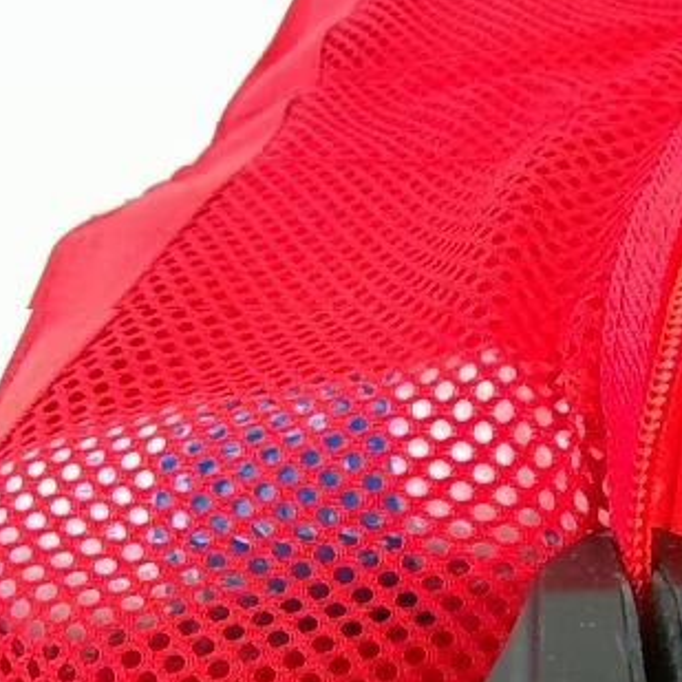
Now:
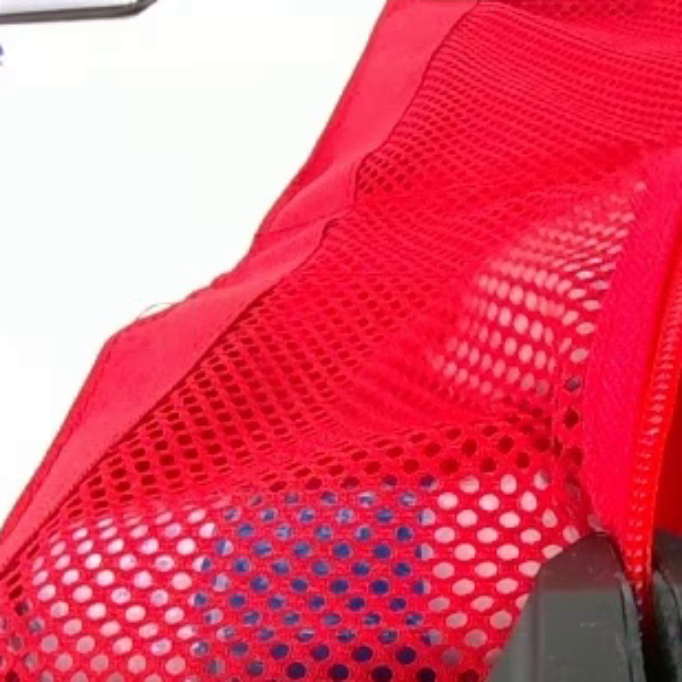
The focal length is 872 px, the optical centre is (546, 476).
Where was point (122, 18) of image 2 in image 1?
out of view
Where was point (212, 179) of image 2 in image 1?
out of view
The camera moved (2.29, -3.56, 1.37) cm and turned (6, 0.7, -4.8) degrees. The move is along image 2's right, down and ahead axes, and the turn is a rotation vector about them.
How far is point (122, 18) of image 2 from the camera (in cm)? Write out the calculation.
Match in image 1: out of view, so can't triangulate
Estimated depth: about 38.4 cm
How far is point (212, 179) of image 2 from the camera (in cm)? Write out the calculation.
Match in image 1: out of view, so can't triangulate
Estimated depth: about 25.1 cm
